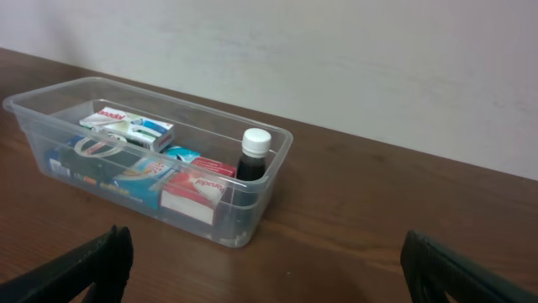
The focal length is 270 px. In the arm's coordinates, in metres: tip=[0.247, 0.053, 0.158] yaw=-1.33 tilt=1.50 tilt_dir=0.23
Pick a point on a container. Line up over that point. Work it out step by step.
Container: at (203, 134)
Spot straight below the gripper: below the image
Offset right in the image ≈ -0.080 m
Offset up in the image ≈ 0.278 m
Image right, in the arm's axes = (cos(yaw), sin(yaw)) = (cos(-1.33), sin(-1.33)) = (0.238, -0.971)
Image up, in the arm's axes = (-sin(yaw), cos(yaw)) = (0.971, 0.238)
Move = offset right · image right + offset up · image up = -0.080 · (0.238, -0.971) + 0.278 · (0.971, 0.238) = (0.251, 0.144) m
Target = tip + move = (0.247, 0.053) + (0.251, 0.144) = (0.498, 0.197) m
Distance to move = √(0.251² + 0.144²) = 0.289 m
Already lined up (within 0.02 m)? 0.289 ≥ 0.02, so no
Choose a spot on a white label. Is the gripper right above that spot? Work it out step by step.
White label: at (59, 168)
Spot straight below the gripper: below the image
Offset right in the image ≈ -0.244 m
Offset up in the image ≈ 0.214 m
Image right, in the arm's axes = (cos(yaw), sin(yaw)) = (cos(-1.33), sin(-1.33)) = (0.238, -0.971)
Image up, in the arm's axes = (-sin(yaw), cos(yaw)) = (0.971, 0.238)
Move = offset right · image right + offset up · image up = -0.244 · (0.238, -0.971) + 0.214 · (0.971, 0.238) = (0.150, 0.288) m
Target = tip + move = (0.247, 0.053) + (0.150, 0.288) = (0.397, 0.341) m
Distance to move = √(0.150² + 0.288²) = 0.325 m
Lined up (within 0.02 m)? 0.325 ≥ 0.02, so no
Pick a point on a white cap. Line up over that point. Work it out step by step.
White cap: at (256, 137)
Spot straight below the gripper: below the image
Offset right in the image ≈ -0.006 m
Offset up in the image ≈ 0.187 m
Image right, in the arm's axes = (cos(yaw), sin(yaw)) = (cos(-1.33), sin(-1.33)) = (0.238, -0.971)
Image up, in the arm's axes = (-sin(yaw), cos(yaw)) = (0.971, 0.238)
Move = offset right · image right + offset up · image up = -0.006 · (0.238, -0.971) + 0.187 · (0.971, 0.238) = (0.180, 0.050) m
Target = tip + move = (0.247, 0.053) + (0.180, 0.050) = (0.427, 0.103) m
Distance to move = √(0.180² + 0.050²) = 0.187 m
Already lined up (within 0.02 m)? 0.187 ≥ 0.02, so no
